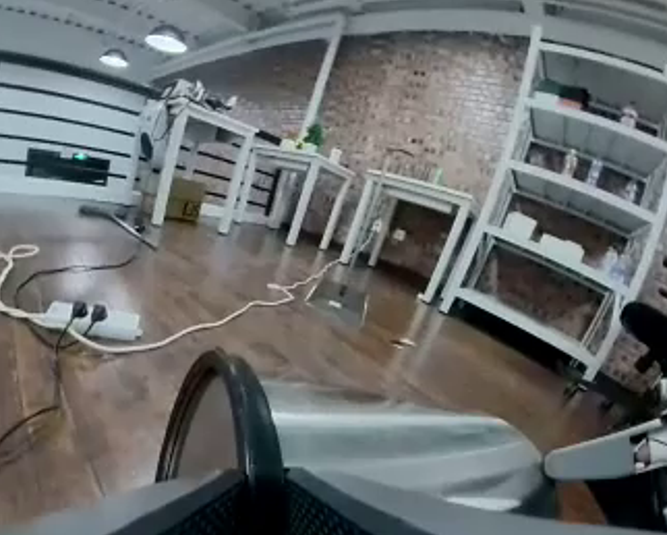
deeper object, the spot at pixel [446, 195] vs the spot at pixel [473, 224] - the spot at pixel [473, 224]
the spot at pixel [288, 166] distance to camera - 273cm
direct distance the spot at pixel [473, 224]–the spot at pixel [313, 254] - 129cm
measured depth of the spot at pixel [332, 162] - 257cm
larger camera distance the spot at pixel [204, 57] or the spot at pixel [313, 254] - the spot at pixel [204, 57]
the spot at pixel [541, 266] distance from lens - 224cm
